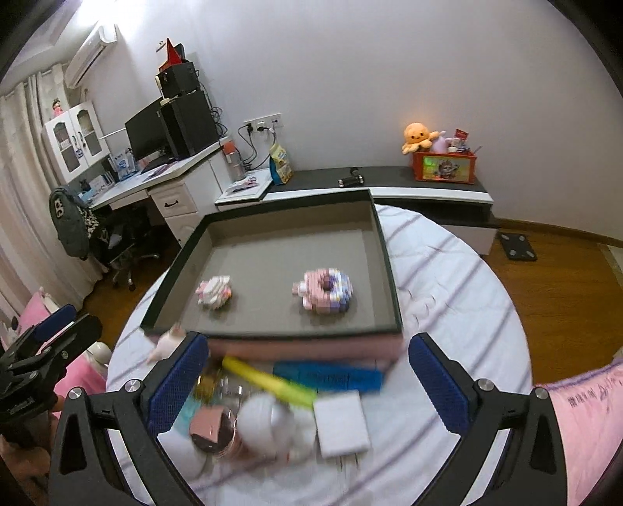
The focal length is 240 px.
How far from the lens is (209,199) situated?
122.0 centimetres

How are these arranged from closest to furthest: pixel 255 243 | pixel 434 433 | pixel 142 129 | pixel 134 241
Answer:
1. pixel 434 433
2. pixel 255 243
3. pixel 142 129
4. pixel 134 241

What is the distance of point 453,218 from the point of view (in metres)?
0.967

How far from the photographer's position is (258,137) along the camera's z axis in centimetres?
128.6

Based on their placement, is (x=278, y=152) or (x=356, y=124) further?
(x=278, y=152)

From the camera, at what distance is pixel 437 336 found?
0.207 m

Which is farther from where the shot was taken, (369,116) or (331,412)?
(369,116)

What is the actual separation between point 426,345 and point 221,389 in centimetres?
18.9

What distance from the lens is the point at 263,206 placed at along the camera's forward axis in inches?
14.32

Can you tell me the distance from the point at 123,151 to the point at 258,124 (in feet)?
4.655

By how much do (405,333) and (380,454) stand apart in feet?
0.394

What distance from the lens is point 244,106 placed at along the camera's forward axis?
1.165 meters

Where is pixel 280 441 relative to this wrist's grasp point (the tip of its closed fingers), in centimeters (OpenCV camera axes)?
(-1.9, 8.2, 0.2)

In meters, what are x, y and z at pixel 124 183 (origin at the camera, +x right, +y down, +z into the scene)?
(-1.460, -0.664, 1.424)

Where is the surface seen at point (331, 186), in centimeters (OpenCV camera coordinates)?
(12.6, -40.5, 115.6)

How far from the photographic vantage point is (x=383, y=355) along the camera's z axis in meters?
0.199

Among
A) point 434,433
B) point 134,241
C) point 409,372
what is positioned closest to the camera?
point 434,433

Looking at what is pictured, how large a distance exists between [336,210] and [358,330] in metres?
0.223

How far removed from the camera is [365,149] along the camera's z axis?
3.968ft

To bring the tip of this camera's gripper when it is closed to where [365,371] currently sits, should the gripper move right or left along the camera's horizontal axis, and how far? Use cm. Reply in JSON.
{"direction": "right", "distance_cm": 5.0}

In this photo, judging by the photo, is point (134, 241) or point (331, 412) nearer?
point (331, 412)

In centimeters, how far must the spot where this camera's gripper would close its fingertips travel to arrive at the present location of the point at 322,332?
5.6

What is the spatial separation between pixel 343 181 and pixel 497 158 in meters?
0.975

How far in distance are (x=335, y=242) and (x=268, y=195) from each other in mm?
976

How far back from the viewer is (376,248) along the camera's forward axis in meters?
0.314

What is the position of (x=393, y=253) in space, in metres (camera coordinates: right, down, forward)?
(0.114, -0.018, 0.303)

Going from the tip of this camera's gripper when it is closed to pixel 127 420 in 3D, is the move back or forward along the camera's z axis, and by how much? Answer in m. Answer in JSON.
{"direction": "back", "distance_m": 0.085}
